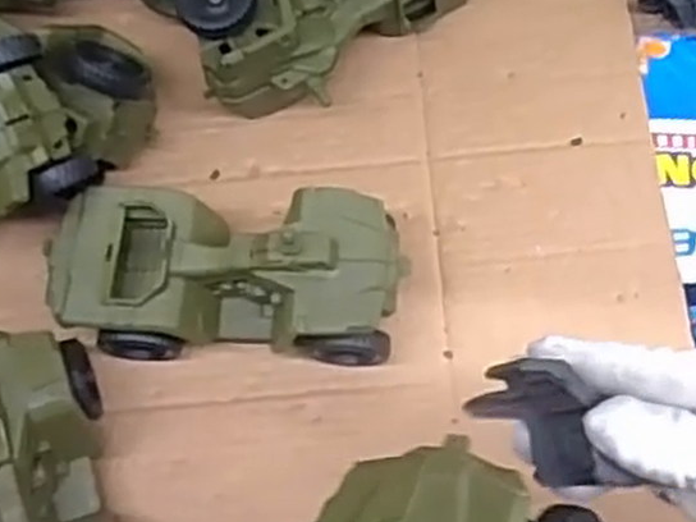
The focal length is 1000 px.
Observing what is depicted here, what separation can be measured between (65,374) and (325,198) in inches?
6.15

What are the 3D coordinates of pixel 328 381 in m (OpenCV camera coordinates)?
(-0.011, 0.066, 0.555)

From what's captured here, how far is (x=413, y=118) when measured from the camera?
0.609 metres

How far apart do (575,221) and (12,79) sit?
314 mm

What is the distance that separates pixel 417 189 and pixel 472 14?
0.122m

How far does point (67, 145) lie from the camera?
1.747ft

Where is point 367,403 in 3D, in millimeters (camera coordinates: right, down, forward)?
(11, 77, 546)

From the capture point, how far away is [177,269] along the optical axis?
520 millimetres

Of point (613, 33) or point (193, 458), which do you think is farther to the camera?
point (613, 33)

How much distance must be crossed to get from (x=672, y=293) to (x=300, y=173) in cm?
22.9

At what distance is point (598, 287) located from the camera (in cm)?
56.0

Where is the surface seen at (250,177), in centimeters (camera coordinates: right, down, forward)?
(-5.9, -5.1, 60.8)

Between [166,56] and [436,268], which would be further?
[166,56]

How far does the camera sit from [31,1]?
617 mm

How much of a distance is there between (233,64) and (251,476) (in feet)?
0.733

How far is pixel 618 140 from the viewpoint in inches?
23.24

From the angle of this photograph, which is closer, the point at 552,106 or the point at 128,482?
the point at 128,482

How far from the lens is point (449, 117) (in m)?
0.607

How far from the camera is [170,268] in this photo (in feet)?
1.704

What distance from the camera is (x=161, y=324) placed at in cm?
51.3

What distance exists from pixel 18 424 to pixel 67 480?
0.049 metres
